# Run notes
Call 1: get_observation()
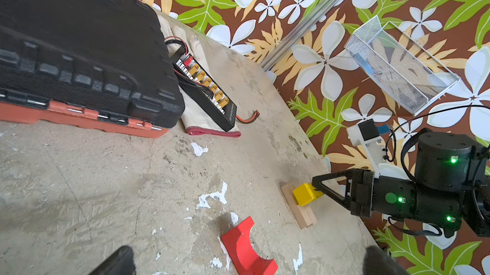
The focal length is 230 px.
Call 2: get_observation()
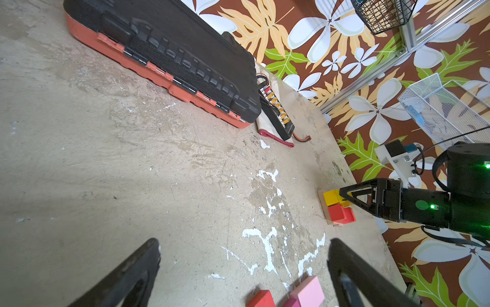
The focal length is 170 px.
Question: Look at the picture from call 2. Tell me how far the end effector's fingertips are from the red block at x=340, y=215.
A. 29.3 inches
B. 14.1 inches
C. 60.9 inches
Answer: B.

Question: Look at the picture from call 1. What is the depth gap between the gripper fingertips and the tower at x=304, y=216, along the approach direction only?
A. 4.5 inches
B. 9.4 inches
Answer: B.

